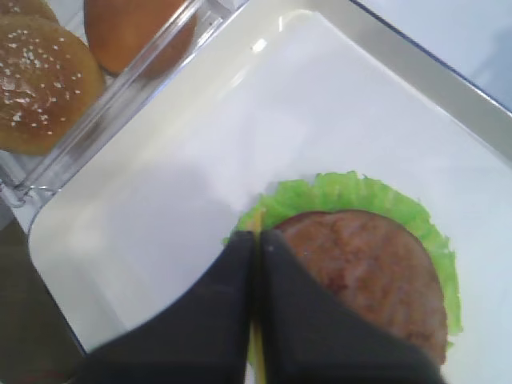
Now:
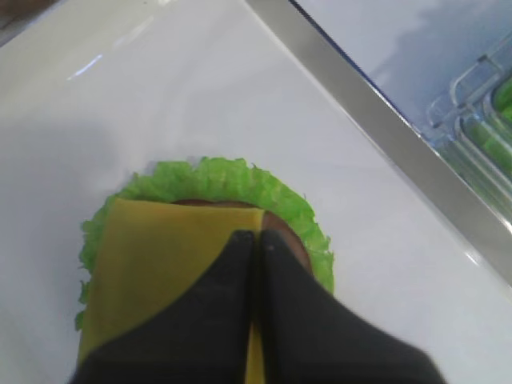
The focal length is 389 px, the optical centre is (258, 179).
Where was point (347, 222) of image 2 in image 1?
[465, 221]
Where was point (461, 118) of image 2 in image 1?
out of view
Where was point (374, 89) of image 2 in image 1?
[475, 89]
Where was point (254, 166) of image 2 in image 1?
[364, 177]
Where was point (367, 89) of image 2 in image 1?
[467, 89]
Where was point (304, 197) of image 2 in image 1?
[418, 200]
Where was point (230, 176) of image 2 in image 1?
[343, 188]
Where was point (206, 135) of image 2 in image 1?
[316, 154]
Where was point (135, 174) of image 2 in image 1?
[261, 195]
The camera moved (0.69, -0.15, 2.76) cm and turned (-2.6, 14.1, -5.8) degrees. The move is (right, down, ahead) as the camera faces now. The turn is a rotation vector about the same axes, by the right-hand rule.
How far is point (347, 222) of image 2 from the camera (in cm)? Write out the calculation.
In image 1: (465, 221)
Lens distortion: small
With the camera's turn undone = (465, 221) rotated by (2.6, -14.1, 5.8) degrees = (350, 214)
Parallax in y = 214 - 222 = -8 px, too small to triangulate
Depth by eye ≈ 20.7 cm
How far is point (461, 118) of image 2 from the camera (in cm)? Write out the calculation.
In image 1: out of view, so can't triangulate
Depth by eye ≈ 15.8 cm
